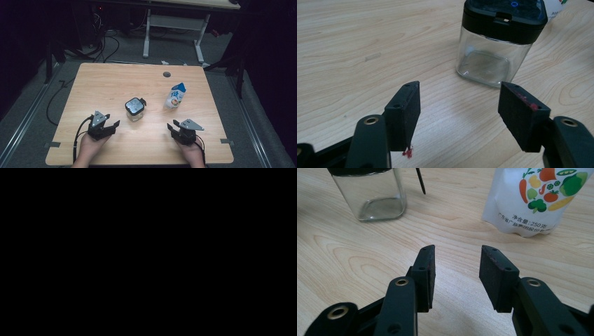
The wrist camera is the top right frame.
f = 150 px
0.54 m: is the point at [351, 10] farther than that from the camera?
no

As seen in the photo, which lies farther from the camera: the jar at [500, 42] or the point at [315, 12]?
the point at [315, 12]

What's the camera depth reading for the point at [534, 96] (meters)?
0.184 m

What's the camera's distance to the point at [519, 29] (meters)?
0.136 m

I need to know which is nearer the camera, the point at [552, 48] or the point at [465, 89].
the point at [465, 89]

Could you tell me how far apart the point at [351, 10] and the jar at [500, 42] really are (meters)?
0.297 m

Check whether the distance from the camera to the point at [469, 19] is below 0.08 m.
no

